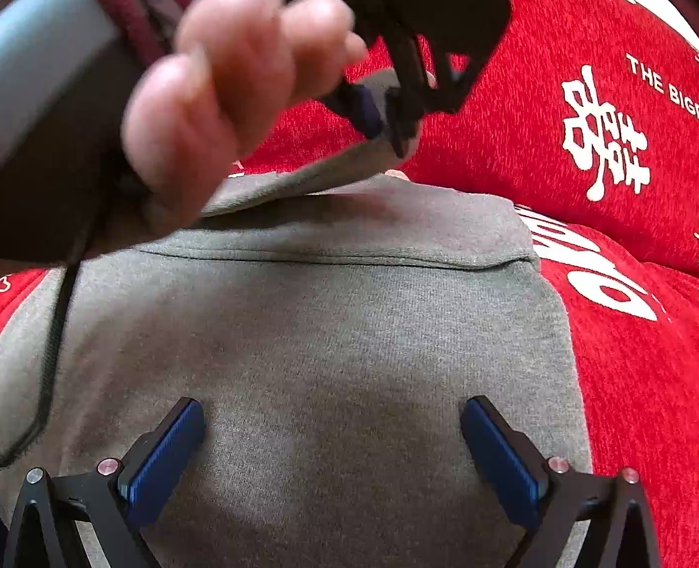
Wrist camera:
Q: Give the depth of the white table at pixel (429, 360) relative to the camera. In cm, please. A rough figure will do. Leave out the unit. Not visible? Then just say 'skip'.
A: skip
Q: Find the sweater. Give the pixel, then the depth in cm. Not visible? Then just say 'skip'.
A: (313, 370), 12 centimeters
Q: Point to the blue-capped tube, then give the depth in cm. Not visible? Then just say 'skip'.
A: skip
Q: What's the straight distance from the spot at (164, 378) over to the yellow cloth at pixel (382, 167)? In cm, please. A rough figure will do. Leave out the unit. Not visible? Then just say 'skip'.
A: skip
